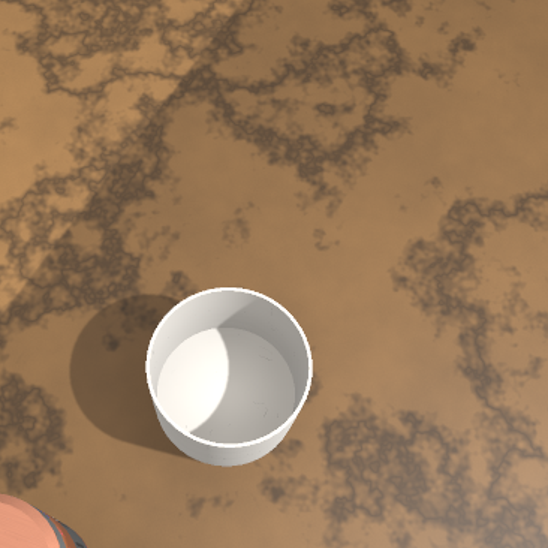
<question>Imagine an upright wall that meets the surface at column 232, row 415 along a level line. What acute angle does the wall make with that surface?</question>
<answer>90 deg</answer>
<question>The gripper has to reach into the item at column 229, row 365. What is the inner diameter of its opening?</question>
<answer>3.3 in</answer>
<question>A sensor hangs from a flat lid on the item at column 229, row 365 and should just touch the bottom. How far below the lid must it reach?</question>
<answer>2.4 in</answer>
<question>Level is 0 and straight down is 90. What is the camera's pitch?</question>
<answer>67 deg</answer>
